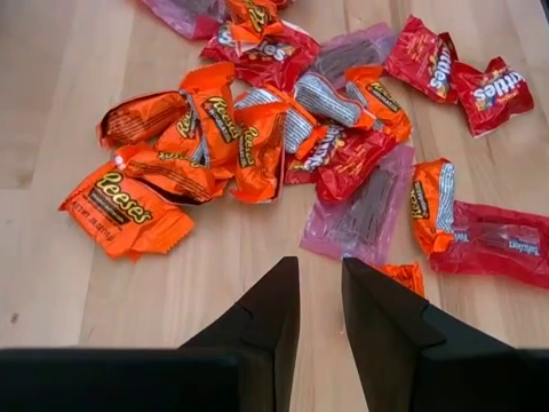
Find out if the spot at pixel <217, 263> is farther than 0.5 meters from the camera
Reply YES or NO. NO
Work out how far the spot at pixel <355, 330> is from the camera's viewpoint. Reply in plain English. Somewhere near 0.090 meters.
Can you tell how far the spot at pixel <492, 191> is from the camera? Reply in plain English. I'd estimate 0.294 meters.
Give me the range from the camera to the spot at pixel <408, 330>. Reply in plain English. Roughly 0.062 meters.
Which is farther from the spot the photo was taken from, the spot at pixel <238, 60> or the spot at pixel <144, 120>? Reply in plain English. That's the spot at pixel <238, 60>.
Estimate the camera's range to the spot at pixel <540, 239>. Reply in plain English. That's 0.273 meters.
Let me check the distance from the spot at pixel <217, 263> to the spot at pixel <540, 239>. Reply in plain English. That's roughly 0.244 meters.
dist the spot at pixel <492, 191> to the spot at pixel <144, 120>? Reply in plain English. About 0.275 meters, straight-line.
